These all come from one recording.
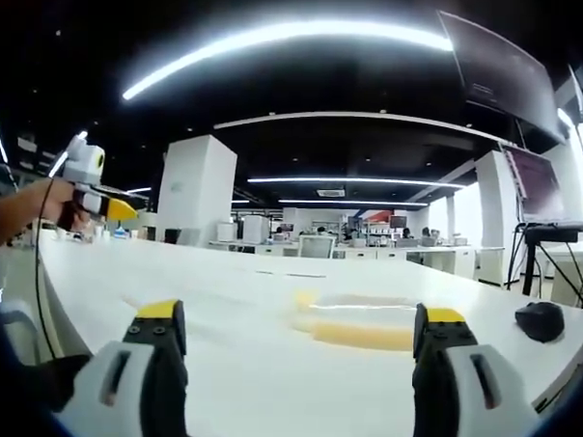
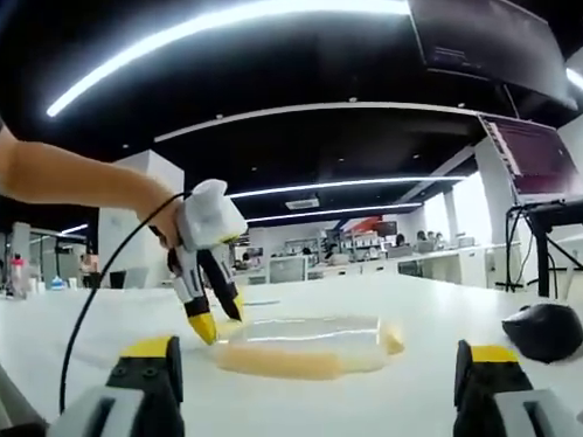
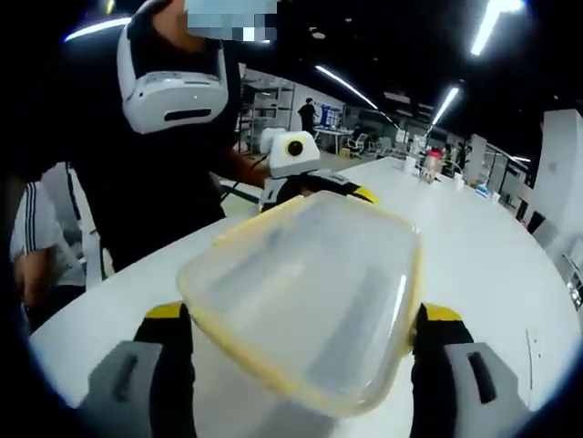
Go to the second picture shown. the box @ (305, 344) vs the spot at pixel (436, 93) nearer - The box @ (305, 344)
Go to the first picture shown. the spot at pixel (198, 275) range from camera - 51 cm
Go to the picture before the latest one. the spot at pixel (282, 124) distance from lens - 315 cm
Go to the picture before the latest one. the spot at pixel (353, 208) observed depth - 531 cm
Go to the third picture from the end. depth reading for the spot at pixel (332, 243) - 240 cm
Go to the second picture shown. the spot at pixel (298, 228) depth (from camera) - 537 cm
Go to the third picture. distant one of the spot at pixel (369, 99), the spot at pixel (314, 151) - The spot at pixel (369, 99)
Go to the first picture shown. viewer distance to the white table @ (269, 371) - 14 cm
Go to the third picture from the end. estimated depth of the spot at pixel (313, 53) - 165 cm
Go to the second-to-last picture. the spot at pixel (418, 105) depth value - 259 cm
